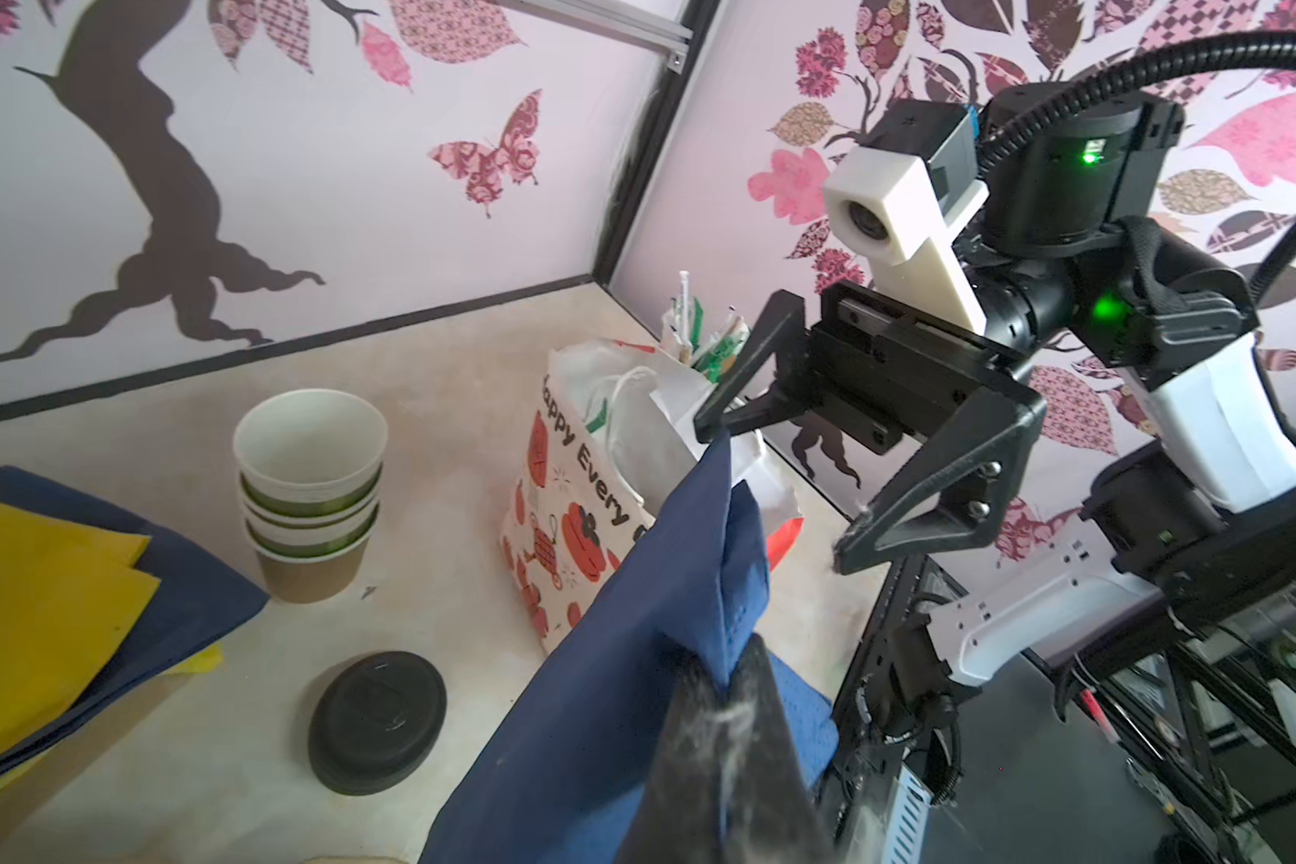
Q: Depth to the red printed paper bag, please. Use cm.
A: 41 centimetres
Q: I'd like to know the width of the loose black lid. Use cm.
A: 9 centimetres
